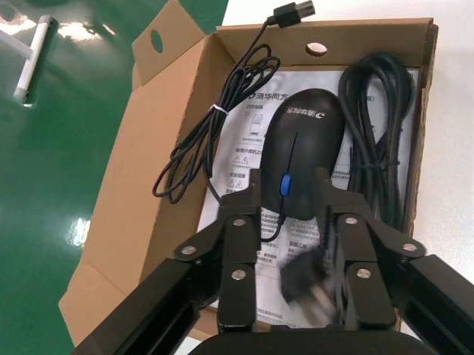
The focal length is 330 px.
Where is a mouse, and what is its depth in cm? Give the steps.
Pixel: (302, 145)
Endpoints: (281, 216), (318, 89)
Apparent size = √((318 − 281)² + (216 − 89)²) = 132 px
True size ≈ 10.8 cm
Depth = focal length × true size ÷ apparent size = 330 × 10.8 ÷ 132 = 27.0 cm
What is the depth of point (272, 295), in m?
0.272
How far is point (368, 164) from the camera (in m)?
0.240
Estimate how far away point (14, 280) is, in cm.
127.9
